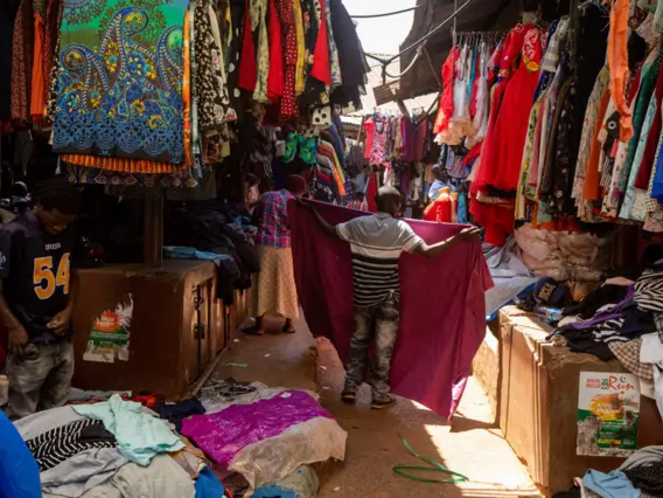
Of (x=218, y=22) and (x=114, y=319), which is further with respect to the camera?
(x=114, y=319)

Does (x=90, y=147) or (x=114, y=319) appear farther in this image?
(x=114, y=319)

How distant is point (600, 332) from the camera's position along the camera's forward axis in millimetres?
3707

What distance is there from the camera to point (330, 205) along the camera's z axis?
5692mm

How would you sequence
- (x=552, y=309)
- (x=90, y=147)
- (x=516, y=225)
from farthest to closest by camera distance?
(x=516, y=225), (x=552, y=309), (x=90, y=147)

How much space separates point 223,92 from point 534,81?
2765 millimetres

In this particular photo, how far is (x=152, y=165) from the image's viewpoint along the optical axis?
3.35 m

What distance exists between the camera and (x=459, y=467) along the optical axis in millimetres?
4361

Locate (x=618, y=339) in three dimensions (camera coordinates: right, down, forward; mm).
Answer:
(1708, 539, 3570)

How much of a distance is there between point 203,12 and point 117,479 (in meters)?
2.47

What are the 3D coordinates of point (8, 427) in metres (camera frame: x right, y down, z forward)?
(-0.79, 0.44, 1.49)

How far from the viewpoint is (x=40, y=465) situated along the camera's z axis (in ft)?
9.36

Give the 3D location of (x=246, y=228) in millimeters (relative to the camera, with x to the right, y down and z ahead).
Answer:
(-1062, -257, 7596)

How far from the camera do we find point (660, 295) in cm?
357

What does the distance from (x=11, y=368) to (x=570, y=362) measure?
10.6ft

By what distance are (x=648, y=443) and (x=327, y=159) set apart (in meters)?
7.08

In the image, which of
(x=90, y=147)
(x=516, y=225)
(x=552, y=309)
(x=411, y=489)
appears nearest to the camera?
(x=90, y=147)

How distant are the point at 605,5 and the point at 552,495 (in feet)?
10.0

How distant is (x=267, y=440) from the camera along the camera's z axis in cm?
377

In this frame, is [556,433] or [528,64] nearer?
[556,433]

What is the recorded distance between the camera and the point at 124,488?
9.11ft

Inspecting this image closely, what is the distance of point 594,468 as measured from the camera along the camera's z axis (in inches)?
141

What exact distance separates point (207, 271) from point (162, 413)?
4.60 feet
